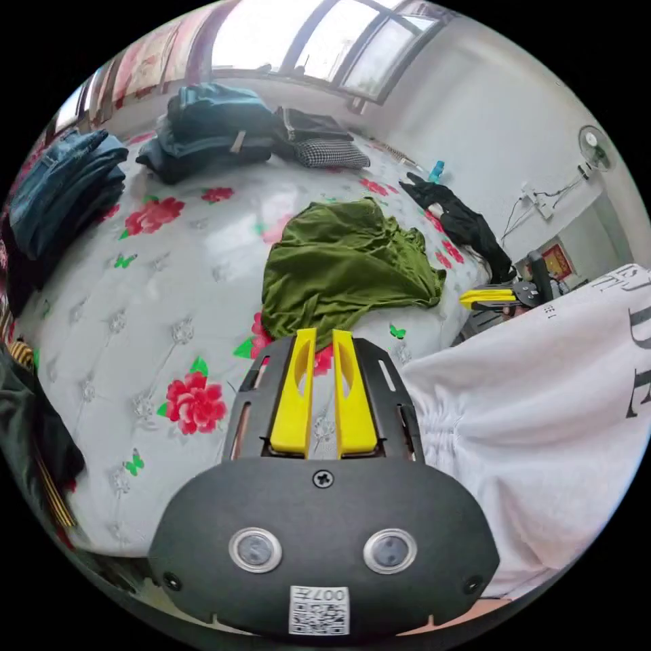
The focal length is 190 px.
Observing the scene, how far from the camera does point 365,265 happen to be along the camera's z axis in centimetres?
31.4

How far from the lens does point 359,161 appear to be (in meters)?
0.628

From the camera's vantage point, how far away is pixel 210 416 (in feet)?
0.647

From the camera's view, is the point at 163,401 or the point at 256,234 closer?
the point at 163,401

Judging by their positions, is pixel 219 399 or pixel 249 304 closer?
pixel 219 399

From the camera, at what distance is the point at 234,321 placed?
0.838 feet

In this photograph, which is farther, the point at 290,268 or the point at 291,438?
the point at 290,268

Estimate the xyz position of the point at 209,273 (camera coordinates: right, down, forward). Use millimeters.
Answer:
(-191, -95, 269)

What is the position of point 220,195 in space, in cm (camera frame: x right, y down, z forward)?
(-25.6, -32.5, 34.5)

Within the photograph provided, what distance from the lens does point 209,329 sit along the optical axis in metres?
0.239

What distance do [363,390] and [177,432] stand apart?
24.3 centimetres

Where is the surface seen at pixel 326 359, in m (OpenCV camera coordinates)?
(-0.001, 0.039, 0.273)

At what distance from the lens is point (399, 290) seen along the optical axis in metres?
0.369

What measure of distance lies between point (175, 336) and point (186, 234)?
0.211 meters

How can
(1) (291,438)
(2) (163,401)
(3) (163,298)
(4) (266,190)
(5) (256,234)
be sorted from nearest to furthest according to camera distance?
(1) (291,438) < (2) (163,401) < (3) (163,298) < (5) (256,234) < (4) (266,190)

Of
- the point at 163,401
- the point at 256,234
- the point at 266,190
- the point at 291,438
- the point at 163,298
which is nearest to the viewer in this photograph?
the point at 291,438

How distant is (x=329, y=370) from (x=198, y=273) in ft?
0.856

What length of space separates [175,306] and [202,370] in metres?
0.110

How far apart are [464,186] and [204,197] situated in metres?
1.876

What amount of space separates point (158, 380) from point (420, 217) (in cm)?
95.3

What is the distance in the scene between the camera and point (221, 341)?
23.9 cm

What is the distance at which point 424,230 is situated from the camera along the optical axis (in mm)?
615

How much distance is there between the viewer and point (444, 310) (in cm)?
43.7
